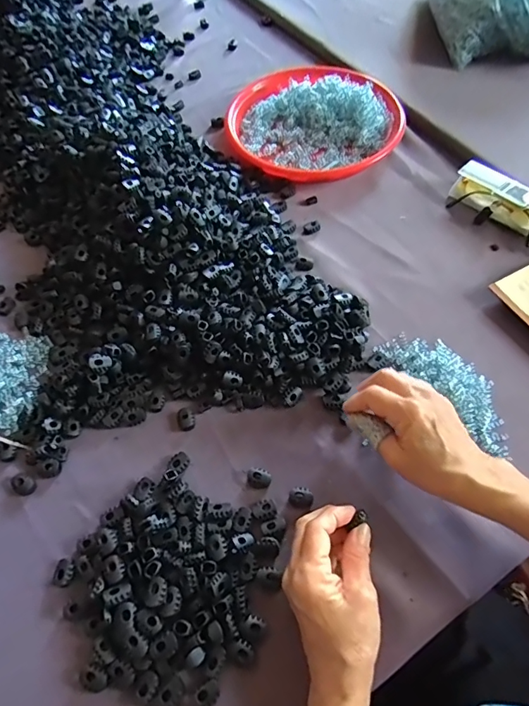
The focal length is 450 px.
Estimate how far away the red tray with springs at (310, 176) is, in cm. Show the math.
Edge pixels: (225, 133), (405, 115)
Physical size ~ 26.3 cm
Apparent size = sqrt((405 - 225)**2 + (133 - 115)**2) = 181 px
Depth = focal length * physical size / apparent size = 450 * 26.3 / 181 = 65.4 cm
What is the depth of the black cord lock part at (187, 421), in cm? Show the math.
Edge pixels: (185, 407), (185, 431)
Physical size ~ 2.4 cm
Apparent size = 431 - 407 = 24 px
Depth = focal length * physical size / apparent size = 450 * 2.4 / 24 = 45.0 cm
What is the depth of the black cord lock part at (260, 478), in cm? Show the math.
Edge pixels: (246, 478), (272, 478)
Physical size ~ 2.3 cm
Apparent size = 272 - 246 = 26 px
Depth = focal length * physical size / apparent size = 450 * 2.3 / 26 = 39.8 cm
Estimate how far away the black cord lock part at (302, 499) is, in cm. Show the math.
Edge pixels: (288, 498), (313, 498)
Physical size ~ 2.3 cm
Apparent size = 313 - 288 = 25 px
Depth = focal length * physical size / apparent size = 450 * 2.3 / 25 = 41.4 cm
